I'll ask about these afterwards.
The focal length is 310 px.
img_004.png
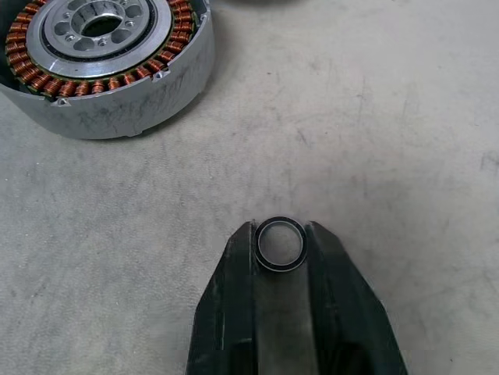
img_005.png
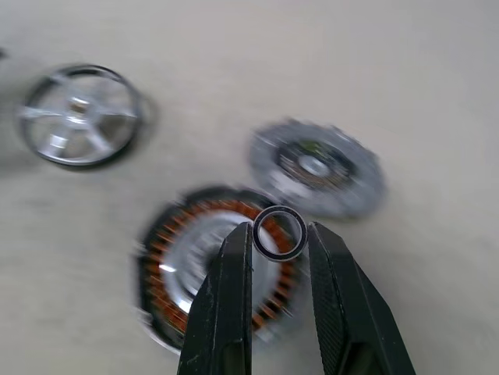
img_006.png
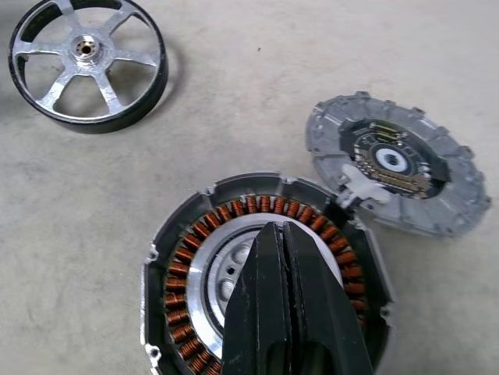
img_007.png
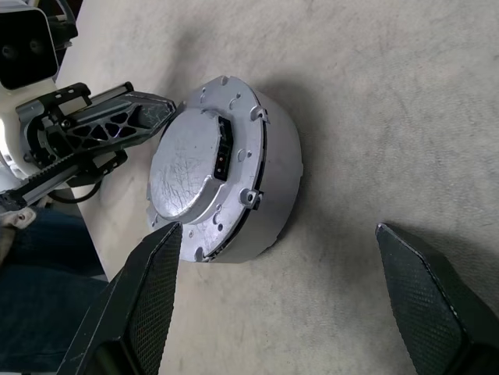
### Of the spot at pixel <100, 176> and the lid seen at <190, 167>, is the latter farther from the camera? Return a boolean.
False

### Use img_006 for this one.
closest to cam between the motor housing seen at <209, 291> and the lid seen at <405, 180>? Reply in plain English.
The motor housing.

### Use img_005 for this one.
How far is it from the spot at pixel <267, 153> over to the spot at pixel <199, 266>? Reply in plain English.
The distance is about 82 millimeters.

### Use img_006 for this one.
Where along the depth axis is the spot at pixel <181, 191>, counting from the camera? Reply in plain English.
154 millimeters from the camera.

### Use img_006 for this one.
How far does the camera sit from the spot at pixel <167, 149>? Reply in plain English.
The spot at pixel <167, 149> sits about 167 millimeters away.

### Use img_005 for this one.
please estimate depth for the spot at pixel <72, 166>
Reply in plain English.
About 212 millimeters.

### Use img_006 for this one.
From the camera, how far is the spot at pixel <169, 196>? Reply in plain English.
Looks like 153 millimeters.

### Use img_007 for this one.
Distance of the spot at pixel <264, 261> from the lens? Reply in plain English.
That's 137 millimeters.

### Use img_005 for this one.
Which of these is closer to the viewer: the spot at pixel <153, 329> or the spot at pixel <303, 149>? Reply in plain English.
The spot at pixel <153, 329> is closer to the camera.

